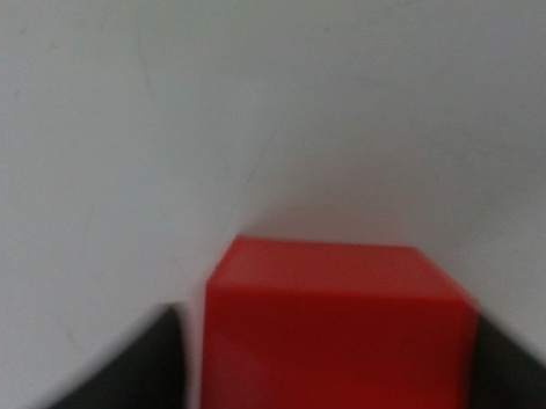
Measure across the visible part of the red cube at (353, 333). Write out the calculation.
Actual span ~ 5.1 cm
Opposite edges: (204, 326), (473, 339)
Span in pixels = sqrt((473 - 204)**2 + (339 - 326)**2) = 269 px
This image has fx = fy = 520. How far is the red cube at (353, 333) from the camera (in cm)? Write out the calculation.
Distance = focal length * actual span / span in pixels = 520 * 5.1 / 269 = 9.9 cm
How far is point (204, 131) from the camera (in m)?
0.140
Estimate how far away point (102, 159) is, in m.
0.141
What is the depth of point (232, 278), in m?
0.107
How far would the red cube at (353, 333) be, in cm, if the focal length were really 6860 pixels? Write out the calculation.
Distance = focal length * actual span / span in pixels = 6860 * 5.1 / 269 = 130.1 cm
